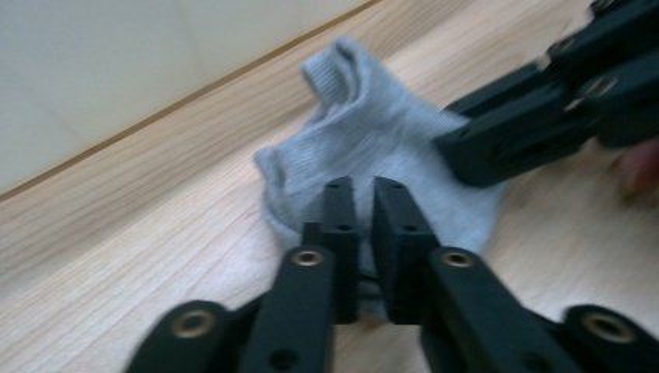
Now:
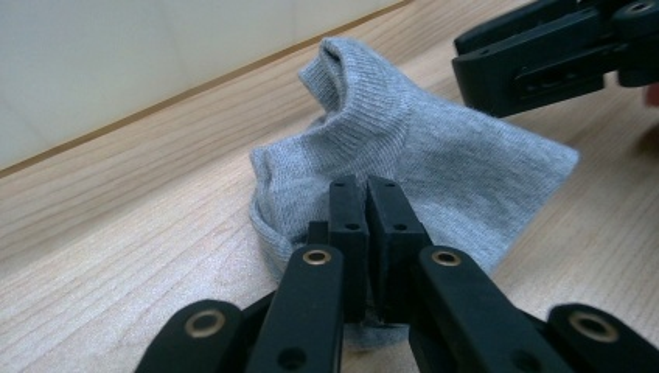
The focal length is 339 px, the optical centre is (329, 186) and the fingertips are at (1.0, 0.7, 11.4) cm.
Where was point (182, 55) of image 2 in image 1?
[200, 53]
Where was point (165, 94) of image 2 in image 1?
[185, 91]
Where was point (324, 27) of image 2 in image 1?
[328, 16]
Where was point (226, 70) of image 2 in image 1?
[240, 64]
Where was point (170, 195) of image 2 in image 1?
[199, 184]
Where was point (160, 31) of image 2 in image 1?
[180, 32]
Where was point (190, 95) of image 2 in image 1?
[209, 90]
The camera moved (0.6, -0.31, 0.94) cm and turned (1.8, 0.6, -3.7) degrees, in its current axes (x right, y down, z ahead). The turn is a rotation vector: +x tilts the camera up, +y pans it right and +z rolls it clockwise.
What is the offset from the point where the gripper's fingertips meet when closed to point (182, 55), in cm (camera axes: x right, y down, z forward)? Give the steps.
Match in image 1: (200, 53)
Lens distortion: small
Without the rotation = (200, 53) rotated by (-1.8, -0.6, 3.7) degrees = (206, 57)
Shift in x = 206 - 182 = 24 px
Pixels from centre = 206 - 329 = -123 px
Depth = (focal length * move right - pixels from centre * move ahead) / shift = (339 * 0.6 - (-123) * 0.94) / 24 = (203.4 - (-115.62)) / 24 = 319.02 / 24 = 13.3 cm
Right of the camera = (x - centre x) * depth / focal length = (182 - 329) * 13.3 / 339 = -5.8 cm
Down from the camera = (y - centre y) * depth / focal length = (55 - 186) * 13.3 / 339 = -5.1 cm
Offset = (right, down, depth) - fingertips = (-5.8, -5.1, 13.3) - (1.0, 0.7, 11.4) = (-6.8, -5.8, 1.9) cm
Between the fingers? no
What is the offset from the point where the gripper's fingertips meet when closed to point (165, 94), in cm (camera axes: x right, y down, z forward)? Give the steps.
Match in image 1: (185, 91)
Lens distortion: small
Without the rotation = (185, 91) rotated by (-1.8, -0.6, 3.7) degrees = (188, 93)
Shift in x = 188 - 165 = 23 px
Pixels from centre = 188 - 329 = -141 px
Depth = (focal length * move right - pixels from centre * move ahead) / shift = (339 * 0.6 - (-141) * 0.94) / 23 = (203.4 - (-132.54)) / 23 = 335.94 / 23 = 14.6 cm
Right of the camera = (x - centre x) * depth / focal length = (165 - 329) * 14.6 / 339 = -7.1 cm
Down from the camera = (y - centre y) * depth / focal length = (94 - 186) * 14.6 / 339 = -4.0 cm
Offset = (right, down, depth) - fingertips = (-7.1, -4.0, 14.6) - (1.0, 0.7, 11.4) = (-8.1, -4.7, 3.2) cm
Between the fingers? no
